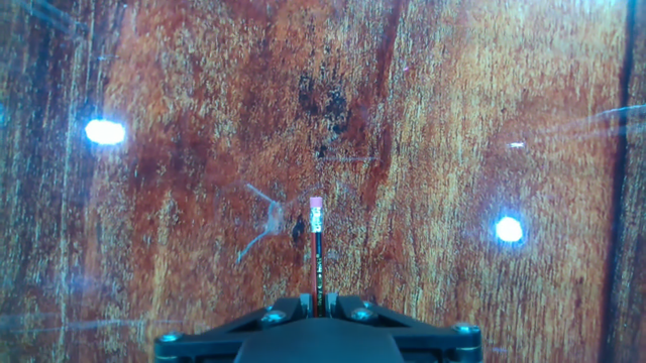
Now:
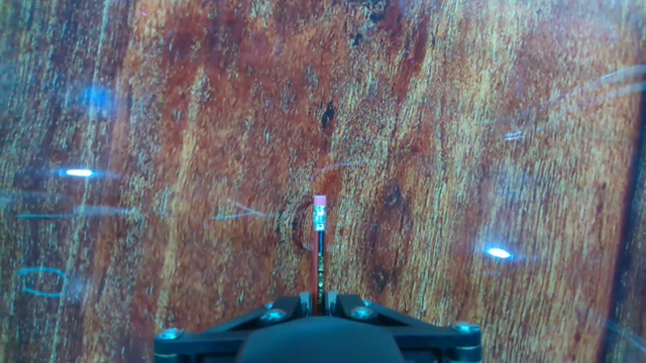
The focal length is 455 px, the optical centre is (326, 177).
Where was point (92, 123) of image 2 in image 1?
[63, 255]
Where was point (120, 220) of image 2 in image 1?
[99, 349]
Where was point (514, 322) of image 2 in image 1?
out of view
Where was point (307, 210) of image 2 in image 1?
hidden
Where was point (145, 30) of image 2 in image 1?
[110, 159]
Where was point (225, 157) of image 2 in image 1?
[198, 279]
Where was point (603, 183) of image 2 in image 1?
[580, 277]
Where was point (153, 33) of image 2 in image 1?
[118, 161]
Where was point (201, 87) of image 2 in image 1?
[169, 211]
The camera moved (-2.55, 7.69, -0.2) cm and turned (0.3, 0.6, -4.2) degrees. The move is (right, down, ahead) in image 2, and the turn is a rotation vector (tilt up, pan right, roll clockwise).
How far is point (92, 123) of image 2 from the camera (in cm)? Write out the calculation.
Same point in image 1: (63, 255)
Lens distortion: small
Without the rotation = (63, 255) rotated by (-0.3, -0.6, 4.2) degrees = (51, 238)
Shift in y = 238 - 123 = 115 px
Pixels from centre = 238 - 177 = 61 px
Depth = (focal length * move down - pixels from centre * move ahead) / shift = (455 * 7.69 - 61 * (-0.2)) / 115 = (3498.95 - (-12.2)) / 115 = 3511.15 / 115 = 30.5 cm
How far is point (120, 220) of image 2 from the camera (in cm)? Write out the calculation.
Same point in image 1: (99, 349)
Lens distortion: small
Without the rotation = (99, 349) rotated by (-0.3, -0.6, 4.2) degrees = (80, 335)
Shift in y = 335 - 220 = 115 px
Pixels from centre = 335 - 177 = 158 px
Depth = (focal length * move down - pixels from centre * move ahead) / shift = (455 * 7.69 - 158 * (-0.2)) / 115 = (3498.95 - (-31.6)) / 115 = 3530.55 / 115 = 30.7 cm
